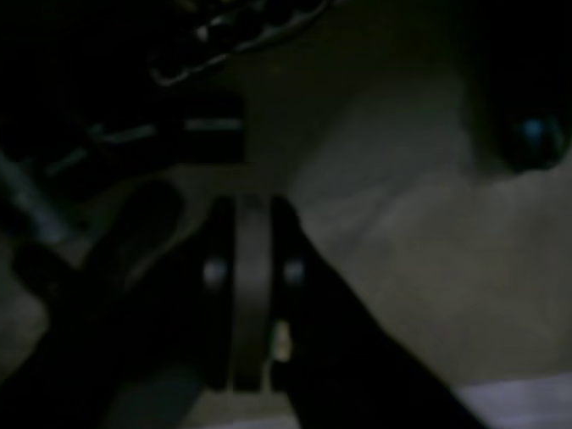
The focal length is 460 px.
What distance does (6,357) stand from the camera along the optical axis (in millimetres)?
1062

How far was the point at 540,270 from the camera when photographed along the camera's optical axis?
99.0 cm

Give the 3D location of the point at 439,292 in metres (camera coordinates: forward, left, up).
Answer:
(1.024, -0.329, -0.172)

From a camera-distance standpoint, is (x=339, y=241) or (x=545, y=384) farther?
(x=545, y=384)

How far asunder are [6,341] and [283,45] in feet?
3.037

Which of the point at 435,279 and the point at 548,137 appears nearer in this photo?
the point at 548,137

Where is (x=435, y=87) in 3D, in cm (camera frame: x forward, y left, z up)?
(77.5, -23.2, 19.8)

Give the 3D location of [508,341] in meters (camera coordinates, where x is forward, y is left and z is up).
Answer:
(1.108, -0.518, -0.299)

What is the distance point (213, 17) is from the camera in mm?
615

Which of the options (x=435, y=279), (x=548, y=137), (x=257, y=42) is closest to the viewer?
(x=257, y=42)

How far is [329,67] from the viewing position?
0.757m

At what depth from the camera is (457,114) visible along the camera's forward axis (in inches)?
31.54

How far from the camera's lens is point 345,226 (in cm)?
92.8

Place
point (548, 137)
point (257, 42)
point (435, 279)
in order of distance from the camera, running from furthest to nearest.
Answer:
point (435, 279)
point (548, 137)
point (257, 42)

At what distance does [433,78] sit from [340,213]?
0.283 metres

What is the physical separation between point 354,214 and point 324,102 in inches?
9.19

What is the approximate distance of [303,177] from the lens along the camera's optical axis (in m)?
0.867

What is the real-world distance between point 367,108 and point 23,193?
1.972ft

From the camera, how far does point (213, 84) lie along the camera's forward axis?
0.770m

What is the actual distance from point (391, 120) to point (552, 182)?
1.058 ft

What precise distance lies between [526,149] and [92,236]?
792 millimetres

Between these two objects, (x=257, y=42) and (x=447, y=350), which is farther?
(x=447, y=350)

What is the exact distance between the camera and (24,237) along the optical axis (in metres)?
0.842
